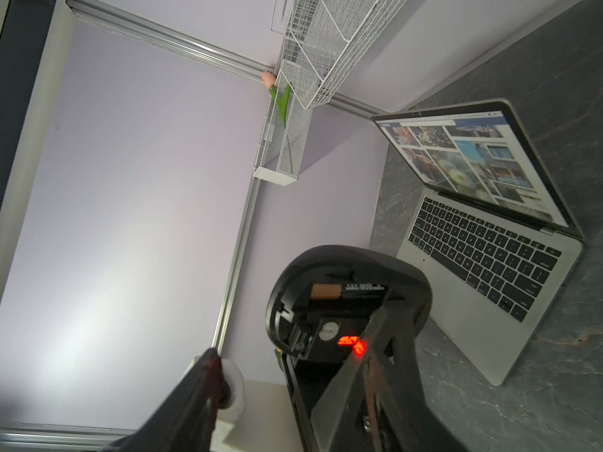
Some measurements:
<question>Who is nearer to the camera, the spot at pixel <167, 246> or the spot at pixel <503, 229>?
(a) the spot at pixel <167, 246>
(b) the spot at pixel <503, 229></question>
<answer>b</answer>
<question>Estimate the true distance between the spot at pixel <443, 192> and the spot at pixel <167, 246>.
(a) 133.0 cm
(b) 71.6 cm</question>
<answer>b</answer>
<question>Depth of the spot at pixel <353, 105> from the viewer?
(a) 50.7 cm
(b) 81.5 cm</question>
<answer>b</answer>
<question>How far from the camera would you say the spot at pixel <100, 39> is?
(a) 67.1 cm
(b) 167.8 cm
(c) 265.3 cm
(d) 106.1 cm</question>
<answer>a</answer>
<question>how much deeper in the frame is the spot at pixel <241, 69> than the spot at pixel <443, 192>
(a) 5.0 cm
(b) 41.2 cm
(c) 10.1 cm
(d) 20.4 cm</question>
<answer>d</answer>
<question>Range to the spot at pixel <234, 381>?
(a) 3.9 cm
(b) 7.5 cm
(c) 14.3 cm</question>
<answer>c</answer>
